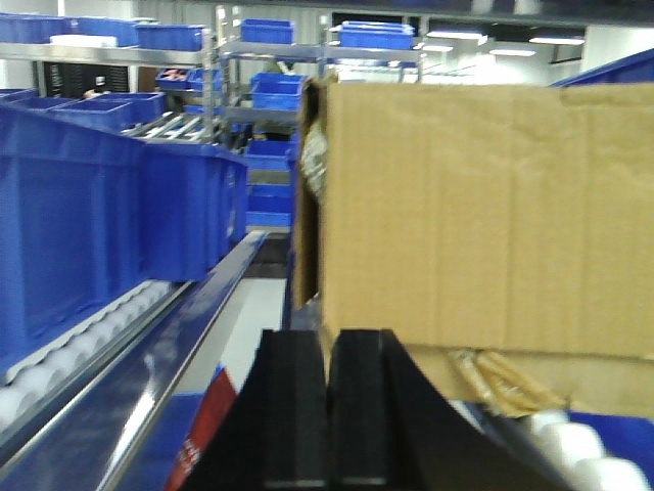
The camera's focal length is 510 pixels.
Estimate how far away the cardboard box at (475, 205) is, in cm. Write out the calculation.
Real span: about 19.2 cm
Edge pixels: (472, 400), (477, 86)
Span in pixels = sqrt((477 - 472)^2 + (400 - 86)^2) = 314 px
Distance from the camera = focal length * real span / span in pixels = 510 * 19.2 / 314 = 31.2 cm
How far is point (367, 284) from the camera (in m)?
0.309
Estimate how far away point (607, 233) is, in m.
0.301
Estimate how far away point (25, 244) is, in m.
0.341
